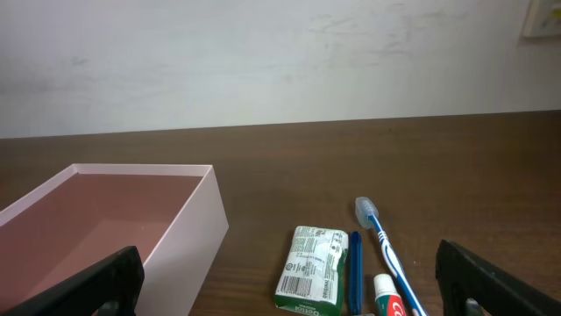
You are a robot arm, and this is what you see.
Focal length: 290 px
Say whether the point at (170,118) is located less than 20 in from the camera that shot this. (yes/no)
No
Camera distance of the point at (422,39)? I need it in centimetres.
Approximately 51.7 cm
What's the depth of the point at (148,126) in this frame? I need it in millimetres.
Approximately 683 mm
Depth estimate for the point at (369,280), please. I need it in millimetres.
Approximately 273 mm
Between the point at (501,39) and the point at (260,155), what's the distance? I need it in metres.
Approximately 0.476 m
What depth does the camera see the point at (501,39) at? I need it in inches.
Approximately 19.7 in
